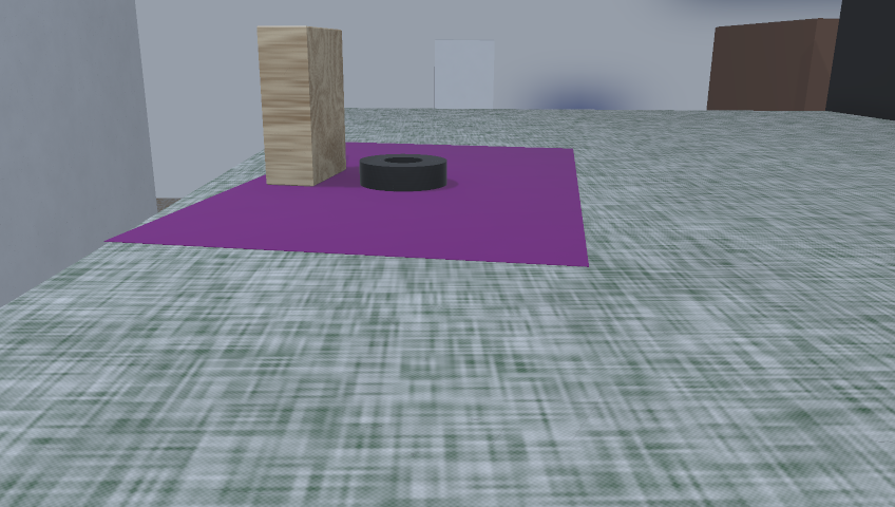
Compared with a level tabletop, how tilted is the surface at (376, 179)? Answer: 90°.
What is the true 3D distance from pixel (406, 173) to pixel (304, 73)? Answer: 10.8 cm.
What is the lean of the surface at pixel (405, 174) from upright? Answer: 0°.
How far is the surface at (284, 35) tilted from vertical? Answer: 0°.
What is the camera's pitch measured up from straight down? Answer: 74°.
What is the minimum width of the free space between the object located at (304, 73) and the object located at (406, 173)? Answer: 3.1 cm.
